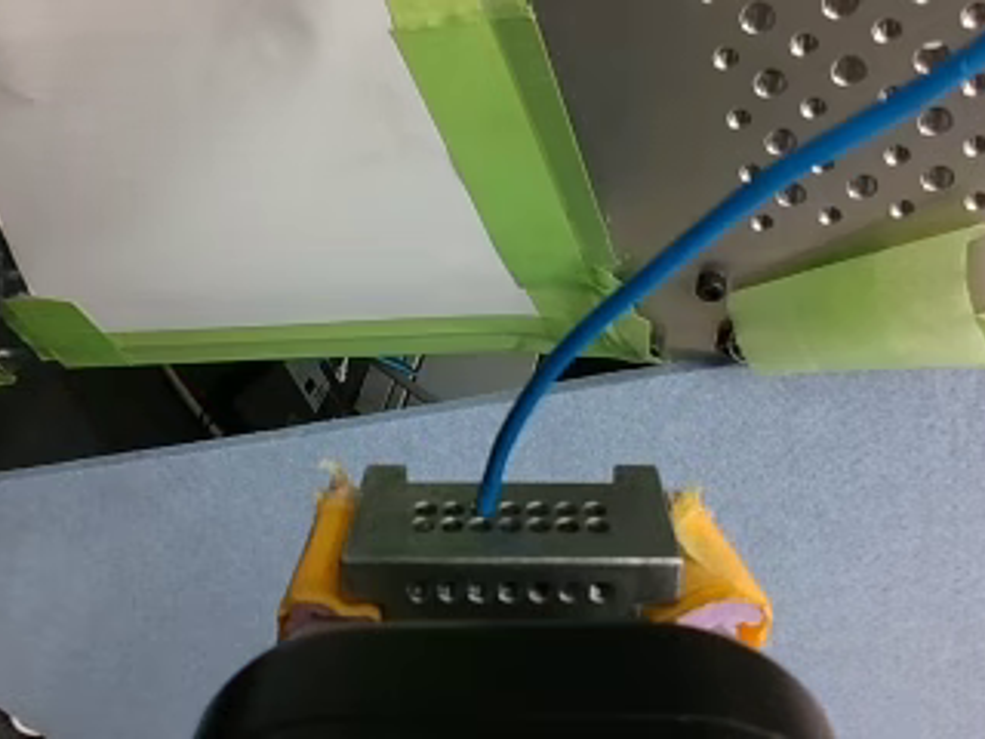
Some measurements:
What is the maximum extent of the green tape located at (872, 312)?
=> 7.4 cm.
